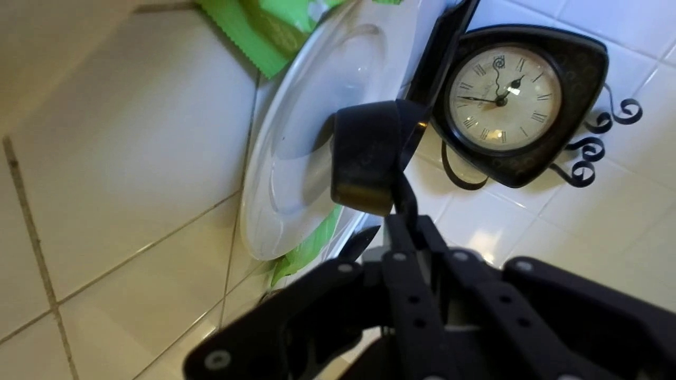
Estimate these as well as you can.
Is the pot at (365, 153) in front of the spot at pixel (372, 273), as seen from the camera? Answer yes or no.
no
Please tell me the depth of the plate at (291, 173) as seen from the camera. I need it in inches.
10.8 inches, roughly.
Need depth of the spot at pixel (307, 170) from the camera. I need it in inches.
Around 11.7 inches.
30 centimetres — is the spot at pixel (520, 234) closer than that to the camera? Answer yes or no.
no
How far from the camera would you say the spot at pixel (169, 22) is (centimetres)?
Maybe 13.9 centimetres.
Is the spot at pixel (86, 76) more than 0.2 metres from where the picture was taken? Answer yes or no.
no
